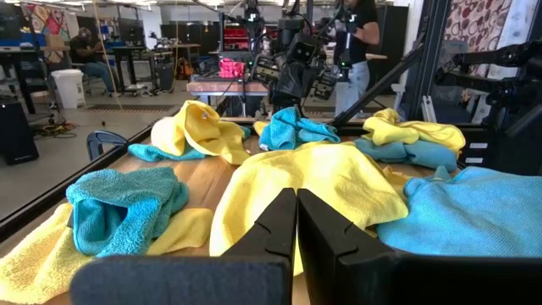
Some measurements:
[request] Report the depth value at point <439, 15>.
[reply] 64.2 centimetres
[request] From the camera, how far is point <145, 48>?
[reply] 487.0 centimetres
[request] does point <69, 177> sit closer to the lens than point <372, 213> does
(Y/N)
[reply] N
